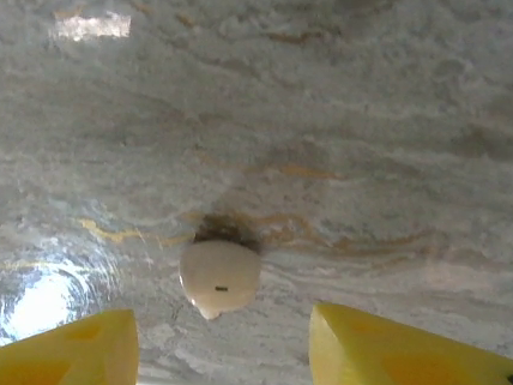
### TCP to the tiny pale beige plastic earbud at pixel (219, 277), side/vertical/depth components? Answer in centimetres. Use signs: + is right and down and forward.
(-0.1, -0.5, 1.0)

